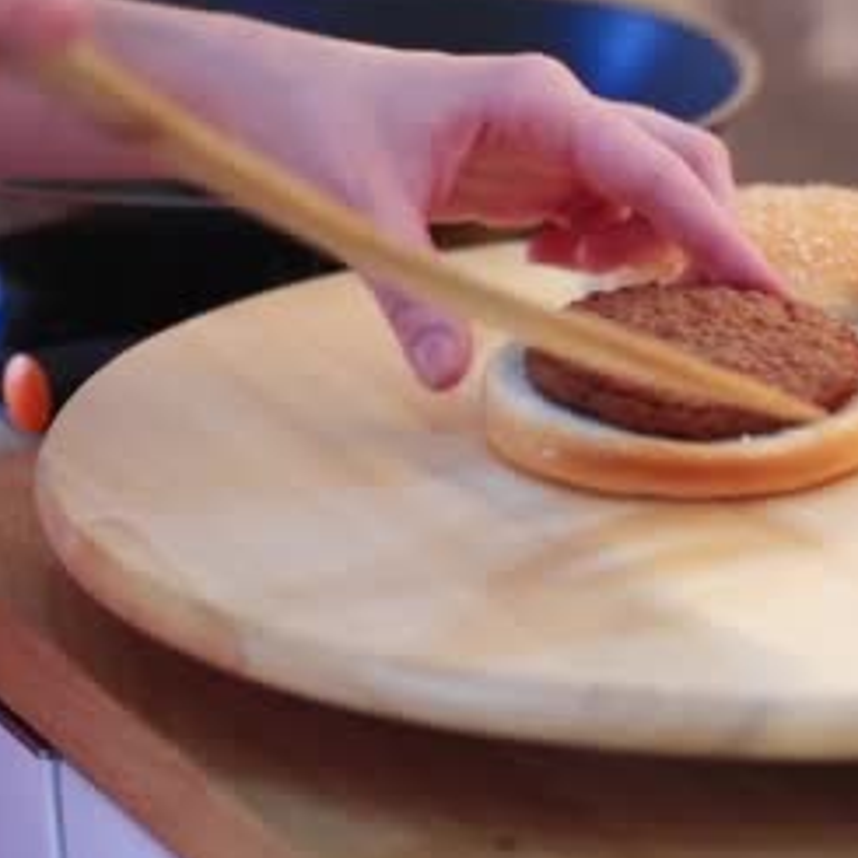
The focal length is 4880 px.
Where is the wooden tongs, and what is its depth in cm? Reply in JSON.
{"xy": [379, 253], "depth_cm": 115.5}
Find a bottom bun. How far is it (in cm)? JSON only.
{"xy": [674, 457], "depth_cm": 129.6}
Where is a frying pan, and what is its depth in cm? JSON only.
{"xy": [439, 22], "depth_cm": 178.6}
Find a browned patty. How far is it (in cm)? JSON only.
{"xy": [723, 341], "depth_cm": 133.4}
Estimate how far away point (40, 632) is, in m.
1.320
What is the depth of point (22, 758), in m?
1.351
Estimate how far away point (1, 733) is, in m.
1.362
